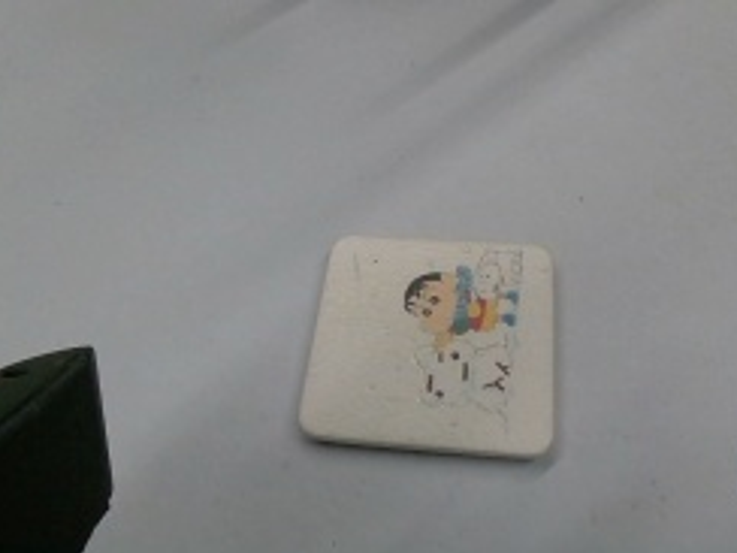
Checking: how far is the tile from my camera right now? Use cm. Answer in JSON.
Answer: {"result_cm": 16.4}
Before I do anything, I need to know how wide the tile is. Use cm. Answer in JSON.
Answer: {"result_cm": 6.1}
